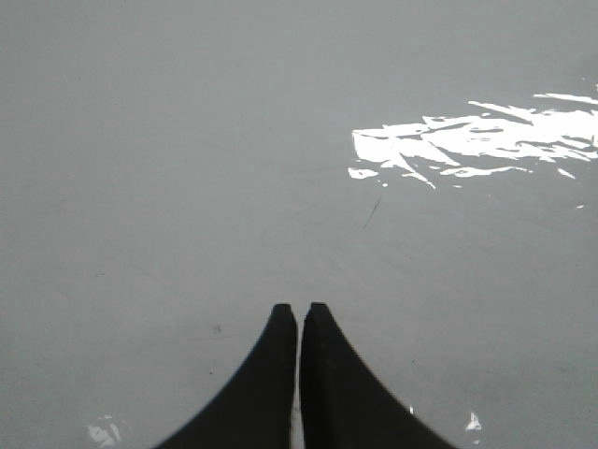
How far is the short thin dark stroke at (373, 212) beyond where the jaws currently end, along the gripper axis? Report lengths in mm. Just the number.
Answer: 98
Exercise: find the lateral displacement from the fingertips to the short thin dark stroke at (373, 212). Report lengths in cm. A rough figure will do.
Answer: 4 right
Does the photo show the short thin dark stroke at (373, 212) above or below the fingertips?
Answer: above
